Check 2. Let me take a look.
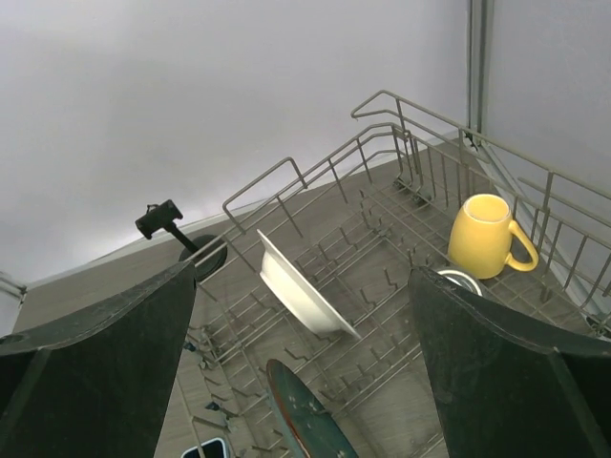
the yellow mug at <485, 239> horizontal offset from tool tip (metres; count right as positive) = 0.232
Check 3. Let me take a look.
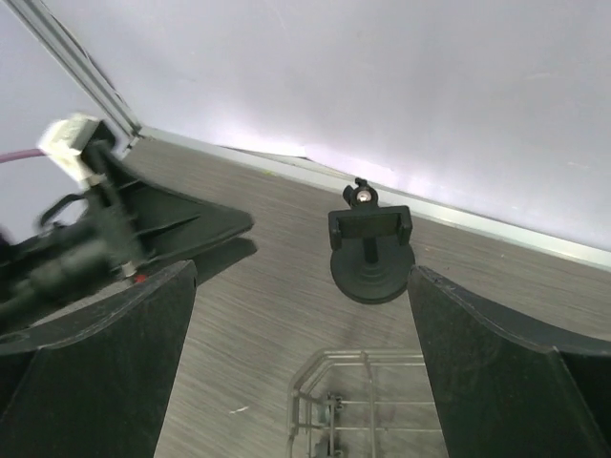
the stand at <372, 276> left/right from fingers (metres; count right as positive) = 0.087
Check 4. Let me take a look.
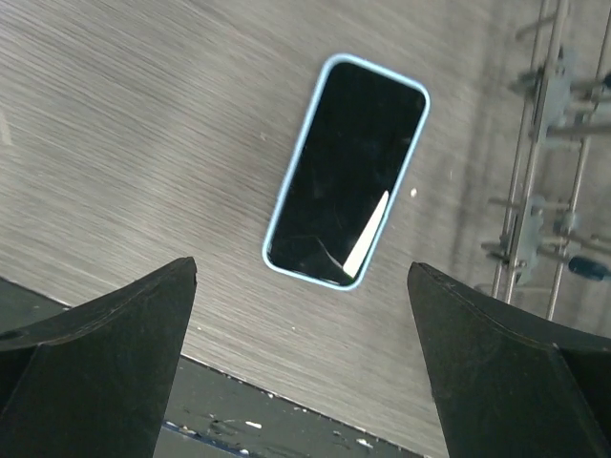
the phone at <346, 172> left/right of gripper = right
